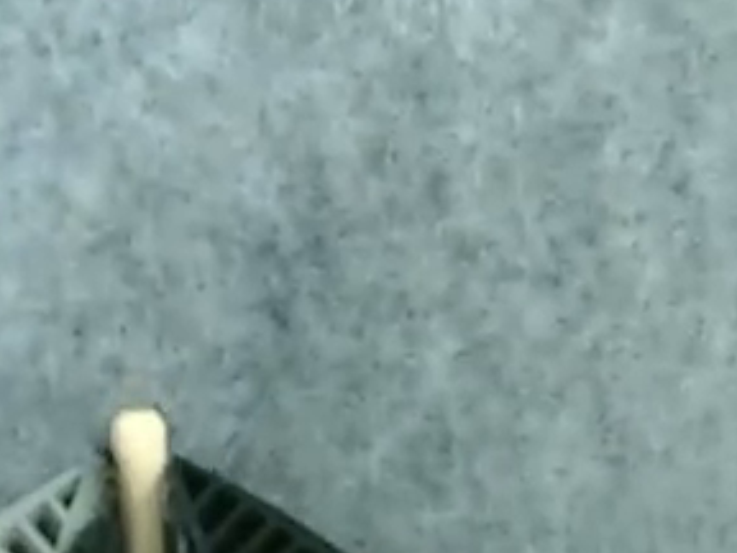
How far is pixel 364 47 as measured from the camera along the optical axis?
119 millimetres

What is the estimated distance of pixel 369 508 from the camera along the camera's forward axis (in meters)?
0.125

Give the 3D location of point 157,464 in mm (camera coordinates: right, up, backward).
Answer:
(-20, -18, -111)

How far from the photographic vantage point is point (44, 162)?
0.104 metres

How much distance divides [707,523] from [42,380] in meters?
0.086

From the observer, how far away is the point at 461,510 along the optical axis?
0.131m

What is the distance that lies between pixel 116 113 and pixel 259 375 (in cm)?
3.0

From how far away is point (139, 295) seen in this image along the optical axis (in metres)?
0.109

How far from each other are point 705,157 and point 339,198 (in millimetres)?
47

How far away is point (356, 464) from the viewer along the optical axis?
4.86 inches

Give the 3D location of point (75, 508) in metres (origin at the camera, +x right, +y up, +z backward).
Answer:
(-0.027, -0.021, -0.104)

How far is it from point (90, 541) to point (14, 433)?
13mm

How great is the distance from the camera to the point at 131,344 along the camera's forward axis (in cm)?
11.0

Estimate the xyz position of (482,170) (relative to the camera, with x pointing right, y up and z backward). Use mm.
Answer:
(12, 11, -127)

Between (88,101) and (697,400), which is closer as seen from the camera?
(88,101)

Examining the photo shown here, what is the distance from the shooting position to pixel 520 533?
135 millimetres

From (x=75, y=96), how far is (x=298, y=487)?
46mm

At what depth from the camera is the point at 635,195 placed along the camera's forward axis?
137mm

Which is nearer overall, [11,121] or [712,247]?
[11,121]
